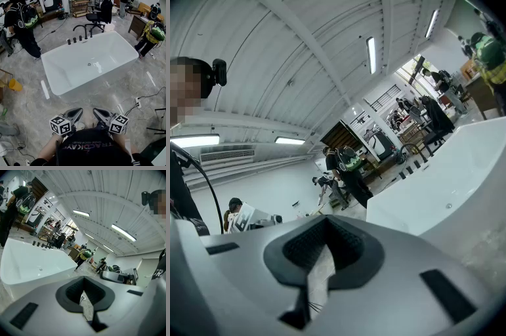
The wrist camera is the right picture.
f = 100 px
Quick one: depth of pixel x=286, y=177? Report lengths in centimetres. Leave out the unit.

312.5

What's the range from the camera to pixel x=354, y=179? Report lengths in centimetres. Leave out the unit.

177.3

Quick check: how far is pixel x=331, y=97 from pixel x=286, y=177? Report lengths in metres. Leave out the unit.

2.938

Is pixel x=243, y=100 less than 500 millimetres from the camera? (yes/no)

No.

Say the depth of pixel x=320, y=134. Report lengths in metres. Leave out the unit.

3.767

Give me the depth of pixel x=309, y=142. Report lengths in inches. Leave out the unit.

150.2

